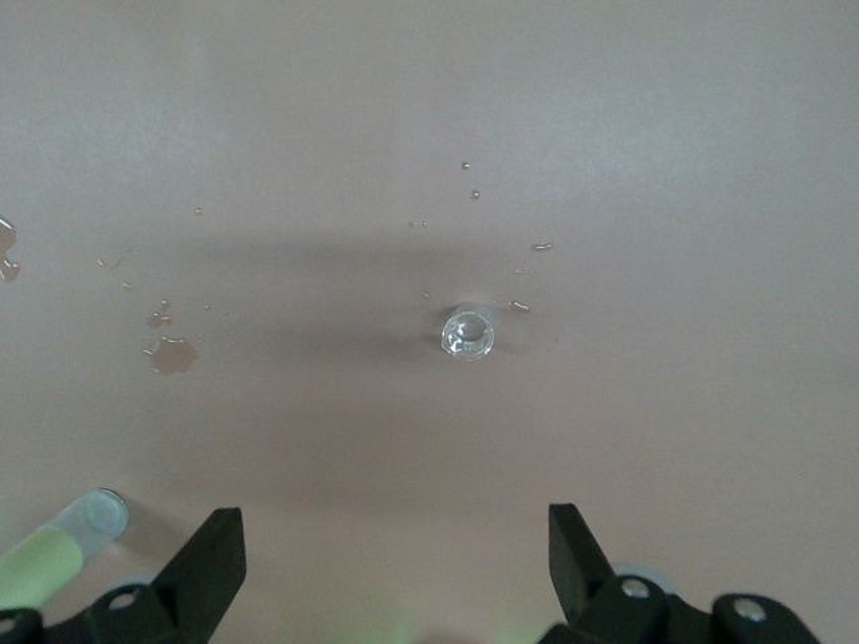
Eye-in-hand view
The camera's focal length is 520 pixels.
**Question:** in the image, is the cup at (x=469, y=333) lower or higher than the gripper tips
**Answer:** Higher

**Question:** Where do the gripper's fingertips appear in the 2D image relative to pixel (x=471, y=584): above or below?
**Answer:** Above

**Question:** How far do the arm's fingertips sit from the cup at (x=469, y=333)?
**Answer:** Roughly 0.418 meters

